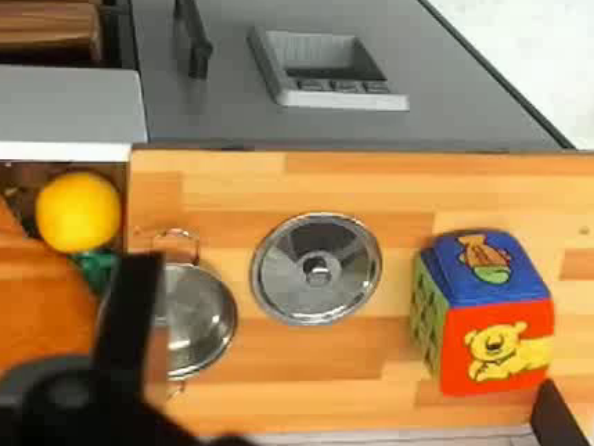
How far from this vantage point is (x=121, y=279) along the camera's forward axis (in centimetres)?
14.3

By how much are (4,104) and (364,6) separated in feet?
1.473

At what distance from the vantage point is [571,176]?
0.723 metres

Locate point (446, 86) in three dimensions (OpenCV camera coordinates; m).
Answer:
(0.124, -0.114, 0.841)

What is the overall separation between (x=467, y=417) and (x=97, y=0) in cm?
51.4

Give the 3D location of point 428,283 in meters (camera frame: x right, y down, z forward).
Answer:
(0.091, 0.041, 0.709)

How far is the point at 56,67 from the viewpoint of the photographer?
30.65 inches

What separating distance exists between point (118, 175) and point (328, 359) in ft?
0.680

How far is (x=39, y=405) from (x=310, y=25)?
34.18 inches

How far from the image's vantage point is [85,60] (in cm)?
84.6

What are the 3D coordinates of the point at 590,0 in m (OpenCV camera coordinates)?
(0.359, -0.273, 1.238)

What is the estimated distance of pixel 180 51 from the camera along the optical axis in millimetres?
852

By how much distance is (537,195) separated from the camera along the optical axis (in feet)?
2.380

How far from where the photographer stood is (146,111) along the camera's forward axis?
28.54 inches

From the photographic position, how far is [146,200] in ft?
2.219

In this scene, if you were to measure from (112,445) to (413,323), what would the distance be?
2.177 feet

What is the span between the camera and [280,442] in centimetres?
77.7

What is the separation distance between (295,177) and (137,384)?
56.5cm
